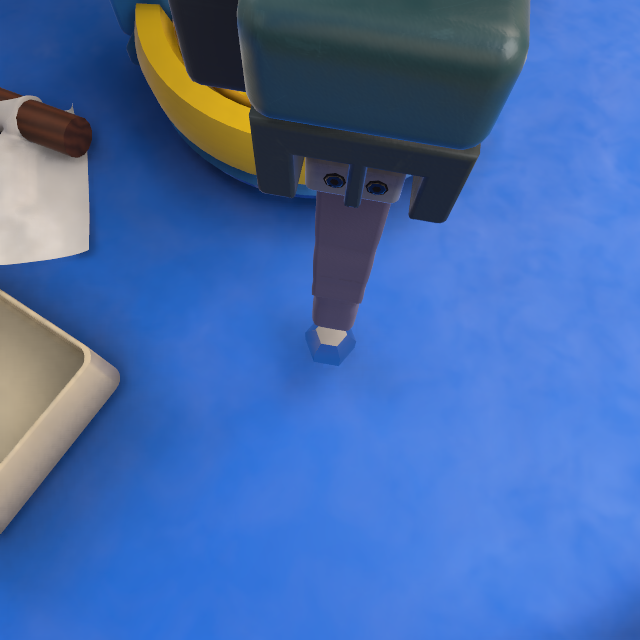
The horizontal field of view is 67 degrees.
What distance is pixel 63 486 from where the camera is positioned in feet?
0.925

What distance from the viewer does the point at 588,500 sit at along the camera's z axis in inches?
11.28

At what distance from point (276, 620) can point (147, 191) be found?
296 millimetres

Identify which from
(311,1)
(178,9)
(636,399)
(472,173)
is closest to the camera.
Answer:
(311,1)

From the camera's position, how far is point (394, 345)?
31.9cm

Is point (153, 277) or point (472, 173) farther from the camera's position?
point (472, 173)

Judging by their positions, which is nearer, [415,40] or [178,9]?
[415,40]

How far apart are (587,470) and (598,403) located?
0.044 m

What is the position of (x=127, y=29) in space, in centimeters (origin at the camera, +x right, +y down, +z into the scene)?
(-14.0, -21.1, 34.9)

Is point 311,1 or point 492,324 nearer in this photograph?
point 311,1

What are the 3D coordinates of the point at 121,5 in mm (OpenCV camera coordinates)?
(-137, -217, 332)

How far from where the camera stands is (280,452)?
0.292m

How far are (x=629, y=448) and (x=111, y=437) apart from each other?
319 millimetres

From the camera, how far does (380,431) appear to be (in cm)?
29.8

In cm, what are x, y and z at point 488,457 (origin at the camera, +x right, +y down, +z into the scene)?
(10.3, 8.4, 29.4)

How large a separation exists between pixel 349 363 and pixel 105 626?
0.198m

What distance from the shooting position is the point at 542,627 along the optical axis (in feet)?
0.859

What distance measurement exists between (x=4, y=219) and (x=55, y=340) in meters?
0.102

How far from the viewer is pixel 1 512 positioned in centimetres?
25.7

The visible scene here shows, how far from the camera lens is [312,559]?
0.271 meters

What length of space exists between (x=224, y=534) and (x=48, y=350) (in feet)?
0.530

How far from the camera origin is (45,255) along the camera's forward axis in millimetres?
336

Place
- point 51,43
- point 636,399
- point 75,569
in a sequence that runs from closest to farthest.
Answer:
point 75,569
point 636,399
point 51,43
